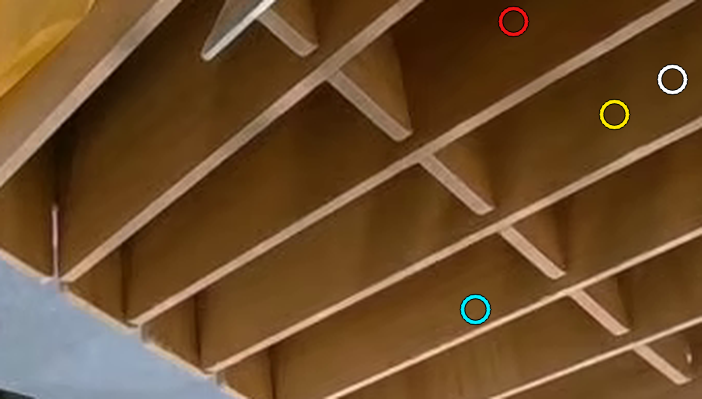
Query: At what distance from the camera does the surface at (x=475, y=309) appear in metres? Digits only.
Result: 0.214
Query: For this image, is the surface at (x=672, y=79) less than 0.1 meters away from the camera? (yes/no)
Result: No
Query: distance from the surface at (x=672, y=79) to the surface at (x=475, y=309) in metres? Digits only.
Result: 0.075
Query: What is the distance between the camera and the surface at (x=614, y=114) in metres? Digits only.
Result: 0.173
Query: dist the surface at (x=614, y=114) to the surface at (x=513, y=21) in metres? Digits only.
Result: 0.027
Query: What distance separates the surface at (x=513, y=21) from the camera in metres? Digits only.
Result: 0.169
